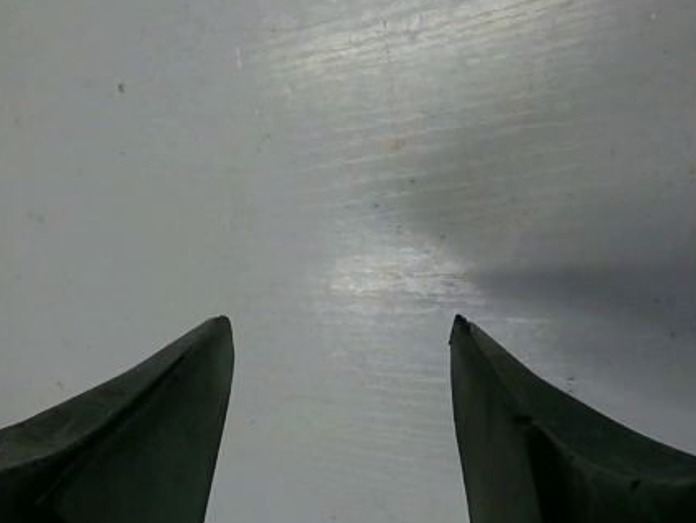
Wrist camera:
Tell me how far into the scene pixel (90, 277) sits, measured from the camera. Tell me briefly. Somewhere near 25.7 cm.
Pixel (316, 76) — depth? Tell me briefly. Close to 18.1 cm.
Along the viewing direction, how far away is pixel (668, 407)? Tell me briefly. Approximately 15.8 cm.
How long would a straight line from pixel (172, 294) to pixel (668, 407) be? Answer in a sentence. It comes to 16.5 cm.
Pixel (536, 312) and pixel (316, 76): distance? Answer in a sentence. I'd say 8.9 cm.
How far away from the viewer does pixel (536, 312) sit? Answer in a sentence. Pixel (536, 312) sits about 16.9 cm away.
